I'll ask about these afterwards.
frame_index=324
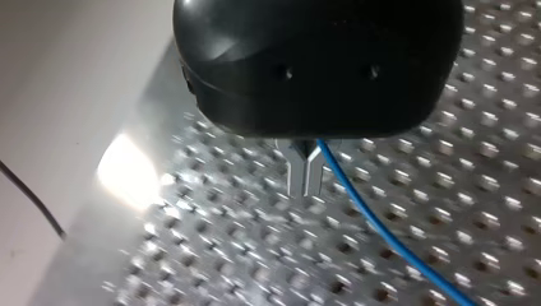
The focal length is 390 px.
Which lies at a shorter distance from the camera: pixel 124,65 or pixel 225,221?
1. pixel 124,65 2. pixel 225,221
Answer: 2
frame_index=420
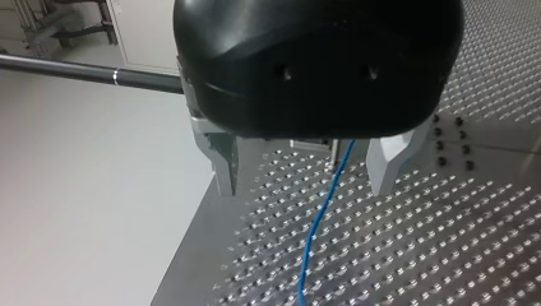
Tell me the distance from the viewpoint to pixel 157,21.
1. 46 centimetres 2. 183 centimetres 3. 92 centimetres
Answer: 2
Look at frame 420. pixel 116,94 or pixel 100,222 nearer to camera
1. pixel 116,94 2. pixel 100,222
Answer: 2
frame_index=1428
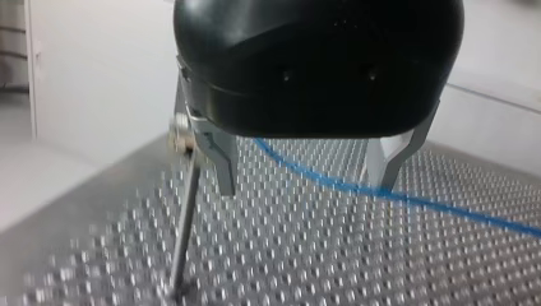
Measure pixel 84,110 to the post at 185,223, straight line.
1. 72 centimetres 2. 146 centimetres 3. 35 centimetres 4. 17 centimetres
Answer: 2
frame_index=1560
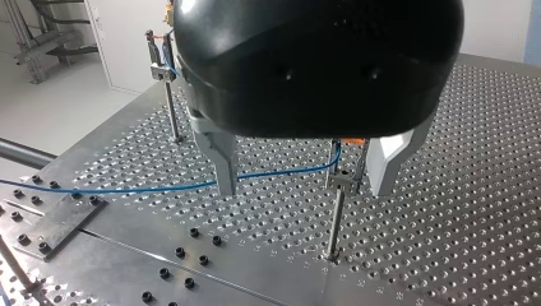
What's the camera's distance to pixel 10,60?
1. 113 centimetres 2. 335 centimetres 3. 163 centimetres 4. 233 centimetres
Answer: 4
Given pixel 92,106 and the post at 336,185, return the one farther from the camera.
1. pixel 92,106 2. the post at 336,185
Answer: 1
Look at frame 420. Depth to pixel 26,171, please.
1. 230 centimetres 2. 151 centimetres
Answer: 2
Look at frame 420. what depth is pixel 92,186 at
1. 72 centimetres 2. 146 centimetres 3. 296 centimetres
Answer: 2
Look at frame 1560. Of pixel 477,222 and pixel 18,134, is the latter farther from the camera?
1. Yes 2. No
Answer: 1
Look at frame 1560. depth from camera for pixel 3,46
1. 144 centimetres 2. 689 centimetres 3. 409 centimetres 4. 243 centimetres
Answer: 4
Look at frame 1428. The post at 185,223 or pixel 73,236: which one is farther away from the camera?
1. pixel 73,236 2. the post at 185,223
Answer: 1
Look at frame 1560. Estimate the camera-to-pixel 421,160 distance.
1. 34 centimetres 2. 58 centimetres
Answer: 2
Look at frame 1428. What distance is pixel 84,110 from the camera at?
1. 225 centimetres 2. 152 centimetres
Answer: 2
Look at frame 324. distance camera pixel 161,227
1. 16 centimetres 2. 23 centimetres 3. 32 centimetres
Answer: 2
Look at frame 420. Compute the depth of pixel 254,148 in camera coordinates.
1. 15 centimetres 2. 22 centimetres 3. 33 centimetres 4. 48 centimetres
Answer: 4
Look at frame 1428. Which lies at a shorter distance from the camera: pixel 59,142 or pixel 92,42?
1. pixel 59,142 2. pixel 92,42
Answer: 2
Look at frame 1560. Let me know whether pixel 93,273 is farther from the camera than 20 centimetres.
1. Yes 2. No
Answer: 1
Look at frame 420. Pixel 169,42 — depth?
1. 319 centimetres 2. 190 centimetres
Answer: 2
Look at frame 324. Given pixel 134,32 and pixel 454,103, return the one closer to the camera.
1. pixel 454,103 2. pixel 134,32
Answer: 1
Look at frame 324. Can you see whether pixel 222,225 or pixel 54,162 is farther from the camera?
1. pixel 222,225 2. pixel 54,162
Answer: 2
